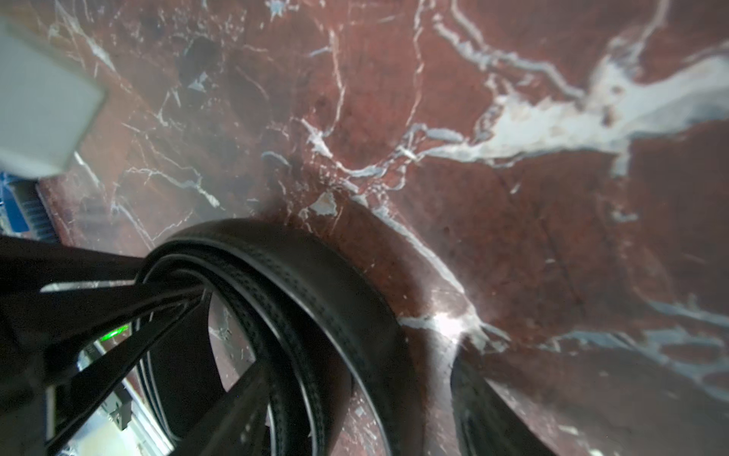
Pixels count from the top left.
Operator: how should u move the fingers to reach the black leather belt coil at pixel 325,303 (side, height, depth)
(in mm) Format: JSON Use signs: + is right and up and forward.
Robot: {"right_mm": -12, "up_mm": 26, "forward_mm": 5}
